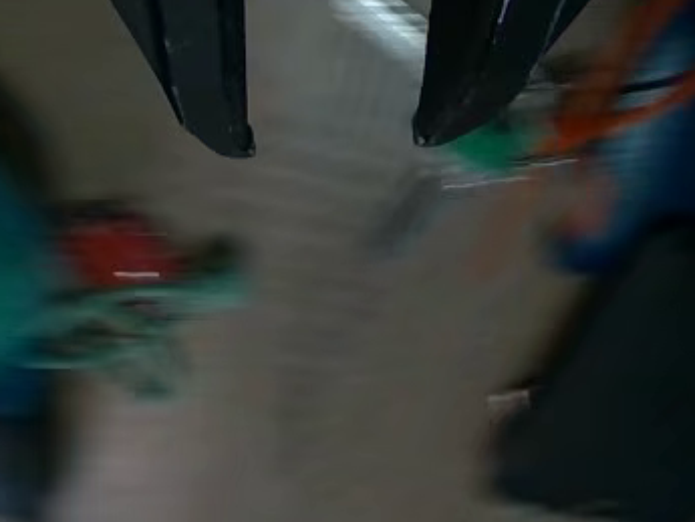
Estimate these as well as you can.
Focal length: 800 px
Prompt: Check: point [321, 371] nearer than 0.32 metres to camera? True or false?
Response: True

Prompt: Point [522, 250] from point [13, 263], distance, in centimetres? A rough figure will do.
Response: Approximately 11 centimetres

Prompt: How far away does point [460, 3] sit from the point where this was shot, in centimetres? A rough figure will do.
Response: Approximately 9 centimetres

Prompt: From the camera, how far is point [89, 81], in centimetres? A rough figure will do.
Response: Approximately 16 centimetres

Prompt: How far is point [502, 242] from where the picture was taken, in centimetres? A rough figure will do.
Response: Approximately 19 centimetres

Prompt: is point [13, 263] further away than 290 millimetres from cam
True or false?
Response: False

